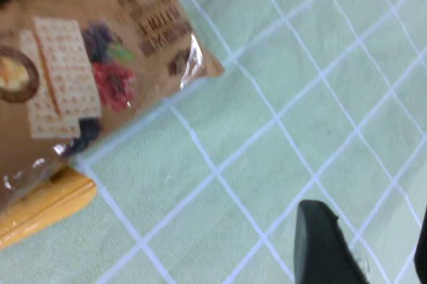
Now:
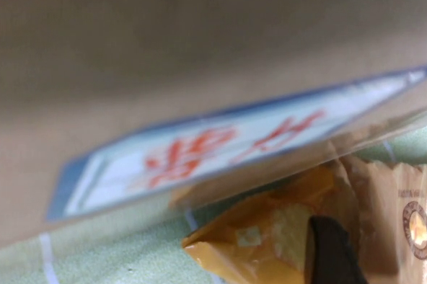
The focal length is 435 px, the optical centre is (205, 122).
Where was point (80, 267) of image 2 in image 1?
out of view
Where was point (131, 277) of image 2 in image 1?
out of view
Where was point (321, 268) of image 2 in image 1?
on the gripper
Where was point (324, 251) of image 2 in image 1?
on the gripper
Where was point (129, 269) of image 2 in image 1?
out of view
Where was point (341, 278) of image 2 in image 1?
on the gripper
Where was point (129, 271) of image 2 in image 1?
out of view
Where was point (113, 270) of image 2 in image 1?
out of view
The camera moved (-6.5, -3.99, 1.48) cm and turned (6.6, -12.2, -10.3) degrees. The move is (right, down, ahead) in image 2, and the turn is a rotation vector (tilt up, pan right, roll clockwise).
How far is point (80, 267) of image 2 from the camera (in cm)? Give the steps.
In image 1: out of view, so can't triangulate
Estimated depth ≈ 14.2 cm
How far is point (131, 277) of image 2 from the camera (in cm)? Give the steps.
In image 1: out of view, so can't triangulate
Estimated depth ≈ 14.8 cm
